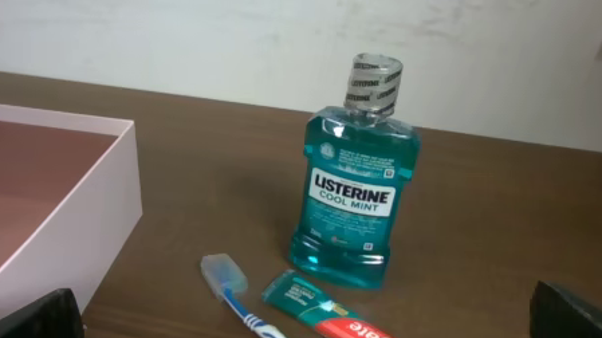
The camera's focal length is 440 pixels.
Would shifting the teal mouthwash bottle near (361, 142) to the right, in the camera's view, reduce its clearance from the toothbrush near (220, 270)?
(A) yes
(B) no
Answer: B
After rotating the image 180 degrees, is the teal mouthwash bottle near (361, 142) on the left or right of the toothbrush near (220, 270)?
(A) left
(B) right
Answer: A
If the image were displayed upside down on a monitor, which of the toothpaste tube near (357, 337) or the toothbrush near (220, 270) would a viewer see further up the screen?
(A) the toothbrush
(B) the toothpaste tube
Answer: B
